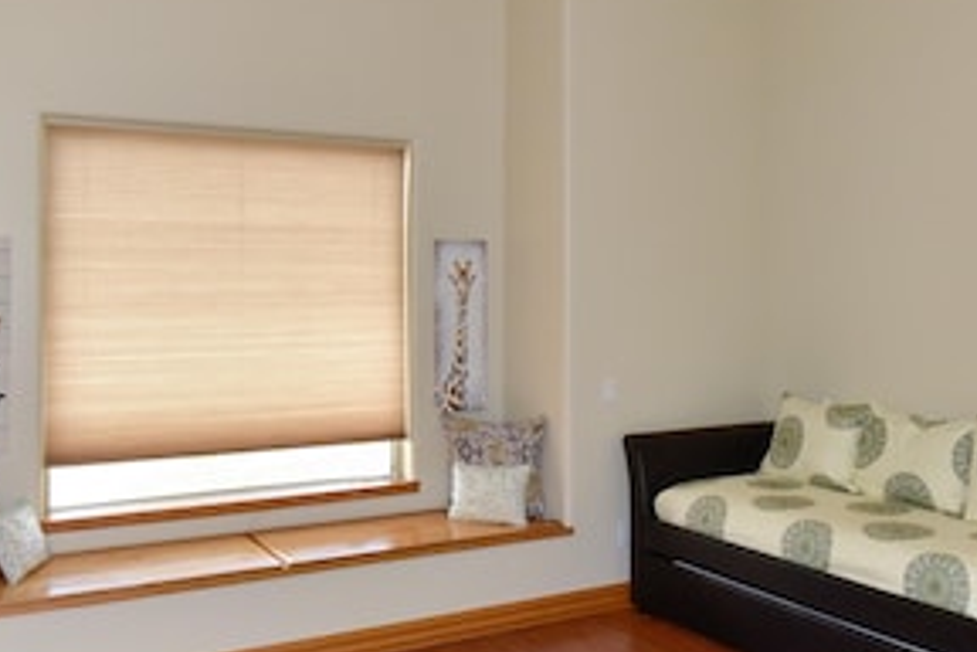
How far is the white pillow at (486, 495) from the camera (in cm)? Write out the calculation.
Edge pixels: (449, 495), (530, 495)
True size ≈ 37.4 cm
Size in pixels = 530 - 449 = 81 px
Focal length ≈ 1130 px
Depth = focal length × true size / size in pixels = 1130 × 37.4 / 81 = 521.8 cm
